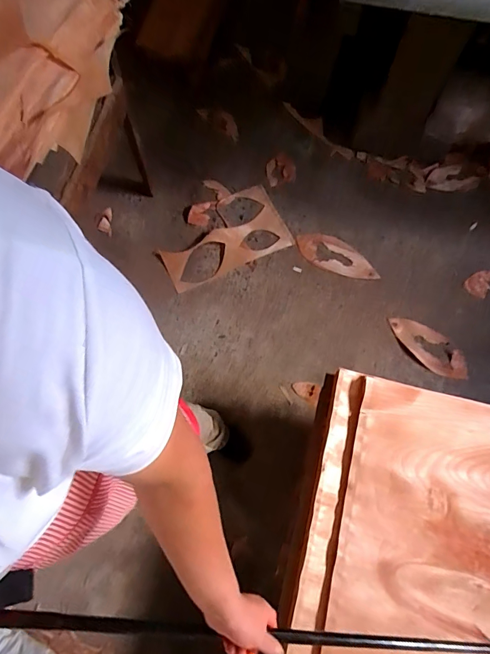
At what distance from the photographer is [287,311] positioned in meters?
1.509

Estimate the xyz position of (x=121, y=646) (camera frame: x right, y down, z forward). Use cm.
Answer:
(-35.8, 92.9, 115.7)

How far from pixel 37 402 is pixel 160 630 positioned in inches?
18.07

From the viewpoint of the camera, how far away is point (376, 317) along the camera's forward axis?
1492mm

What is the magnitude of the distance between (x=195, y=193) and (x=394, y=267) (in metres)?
0.881

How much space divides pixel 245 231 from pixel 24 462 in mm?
1451

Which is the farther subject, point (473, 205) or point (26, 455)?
point (473, 205)

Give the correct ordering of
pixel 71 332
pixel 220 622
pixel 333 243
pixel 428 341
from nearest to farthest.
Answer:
1. pixel 71 332
2. pixel 220 622
3. pixel 428 341
4. pixel 333 243

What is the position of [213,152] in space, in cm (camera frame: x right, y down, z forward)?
(-14.4, -79.8, 182.0)

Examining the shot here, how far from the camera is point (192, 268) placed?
4.977 ft

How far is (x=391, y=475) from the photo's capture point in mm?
996

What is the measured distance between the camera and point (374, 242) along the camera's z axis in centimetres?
158.3

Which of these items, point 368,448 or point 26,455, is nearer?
point 26,455

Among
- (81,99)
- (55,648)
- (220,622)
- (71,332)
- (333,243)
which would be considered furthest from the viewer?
(333,243)

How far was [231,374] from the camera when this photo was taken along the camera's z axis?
4.646 ft

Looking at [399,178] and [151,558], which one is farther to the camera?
[399,178]

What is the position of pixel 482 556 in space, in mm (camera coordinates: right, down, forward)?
(575, 557, 962)

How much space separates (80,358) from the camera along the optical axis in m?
0.191

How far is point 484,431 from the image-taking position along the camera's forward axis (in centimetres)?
102.5

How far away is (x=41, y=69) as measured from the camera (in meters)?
0.820

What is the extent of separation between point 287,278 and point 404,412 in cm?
68.6

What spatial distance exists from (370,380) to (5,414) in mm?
982

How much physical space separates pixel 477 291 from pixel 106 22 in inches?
57.01
